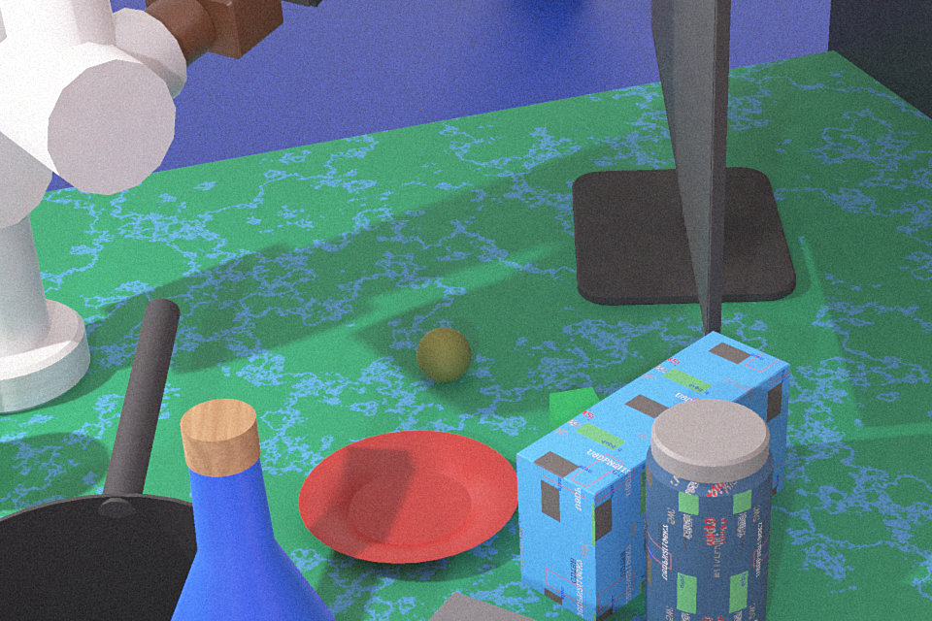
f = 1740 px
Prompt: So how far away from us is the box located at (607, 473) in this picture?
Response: about 992 millimeters

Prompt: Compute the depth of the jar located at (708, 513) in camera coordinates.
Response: about 941 millimeters

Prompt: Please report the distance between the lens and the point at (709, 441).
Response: about 944 millimeters

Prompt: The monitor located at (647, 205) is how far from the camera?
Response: about 1464 millimeters

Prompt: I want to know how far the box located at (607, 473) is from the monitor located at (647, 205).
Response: about 511 millimeters

